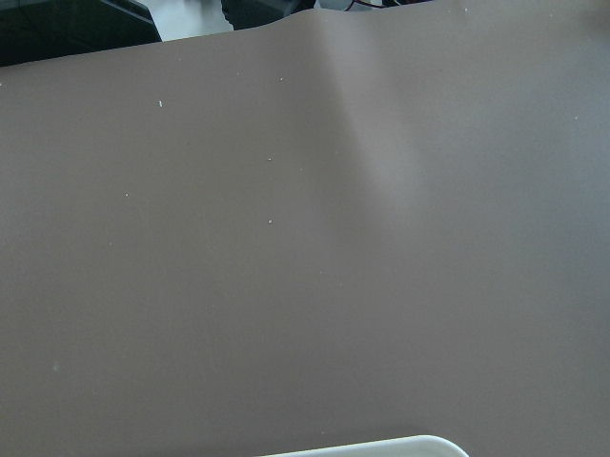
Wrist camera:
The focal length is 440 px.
**What depth does the camera see point column 167, row 342 at?**
32.6 cm

**At what distance from the camera does point column 99, row 81 appear?**
41.9 cm

**Is the separation between point column 430, row 412 and the camera under 20 cm? Return a boolean.**
false

